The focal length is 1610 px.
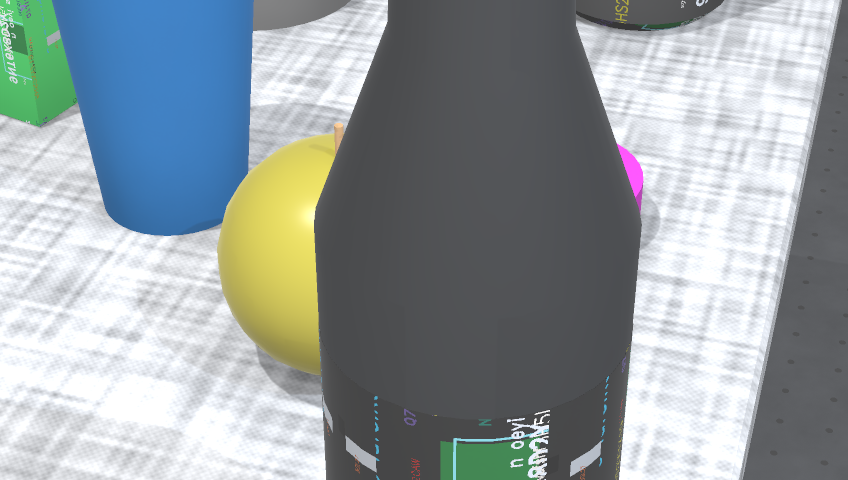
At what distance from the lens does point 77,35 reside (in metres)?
0.490

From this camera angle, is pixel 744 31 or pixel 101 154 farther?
pixel 744 31

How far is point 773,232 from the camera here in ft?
1.747

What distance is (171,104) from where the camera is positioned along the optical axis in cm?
49.8

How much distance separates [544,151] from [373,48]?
1.242 feet

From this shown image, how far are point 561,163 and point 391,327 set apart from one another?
0.135 feet

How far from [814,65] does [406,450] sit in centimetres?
38.2

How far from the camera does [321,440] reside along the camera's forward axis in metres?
0.450

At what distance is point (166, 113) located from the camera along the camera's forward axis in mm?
500

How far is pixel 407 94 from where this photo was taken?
0.266 meters

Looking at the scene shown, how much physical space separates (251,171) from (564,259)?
0.203 metres

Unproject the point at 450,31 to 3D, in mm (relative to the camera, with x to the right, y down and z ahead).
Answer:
(4, -33, 257)

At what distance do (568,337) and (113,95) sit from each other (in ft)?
0.844

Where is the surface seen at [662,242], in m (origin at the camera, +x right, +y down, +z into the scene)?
(0.078, 0.001, 0.528)

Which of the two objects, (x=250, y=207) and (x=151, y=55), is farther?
(x=151, y=55)

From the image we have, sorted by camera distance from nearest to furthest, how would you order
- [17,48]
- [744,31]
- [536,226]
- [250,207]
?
[536,226], [250,207], [17,48], [744,31]

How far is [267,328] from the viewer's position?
44.3 centimetres

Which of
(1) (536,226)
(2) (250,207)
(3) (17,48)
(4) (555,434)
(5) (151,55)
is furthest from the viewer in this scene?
(3) (17,48)

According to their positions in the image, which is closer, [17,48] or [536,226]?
[536,226]

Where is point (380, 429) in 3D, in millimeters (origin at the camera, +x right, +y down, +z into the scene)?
(-8, 35, 293)

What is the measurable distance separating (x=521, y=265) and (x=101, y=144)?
0.276 metres

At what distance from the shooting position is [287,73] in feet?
2.038

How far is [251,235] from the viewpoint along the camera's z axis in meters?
0.439
